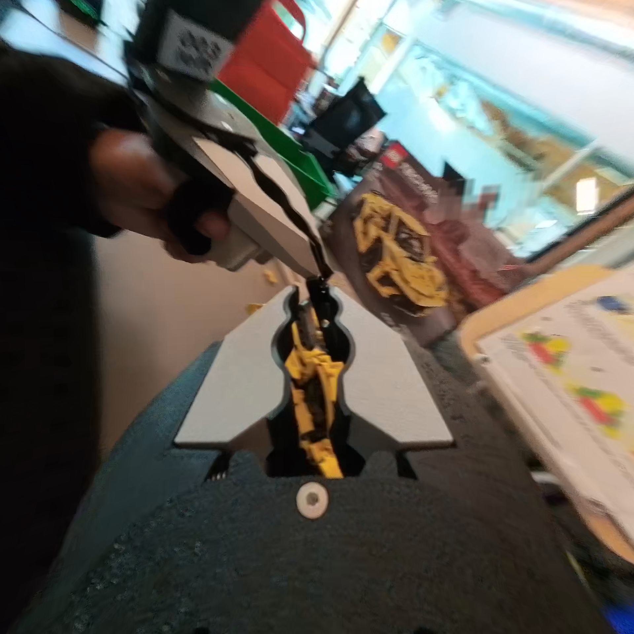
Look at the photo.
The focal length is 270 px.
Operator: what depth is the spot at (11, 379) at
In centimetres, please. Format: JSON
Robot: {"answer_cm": 15.1}
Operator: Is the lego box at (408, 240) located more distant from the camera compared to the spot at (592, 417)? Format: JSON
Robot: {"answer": true}
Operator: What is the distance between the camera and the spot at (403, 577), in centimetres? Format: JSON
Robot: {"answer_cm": 4.1}
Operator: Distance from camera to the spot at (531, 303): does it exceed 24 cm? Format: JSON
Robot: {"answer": true}
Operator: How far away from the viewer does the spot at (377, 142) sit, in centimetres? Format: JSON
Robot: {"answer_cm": 306.5}
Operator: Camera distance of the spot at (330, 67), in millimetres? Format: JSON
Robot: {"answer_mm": 4470}
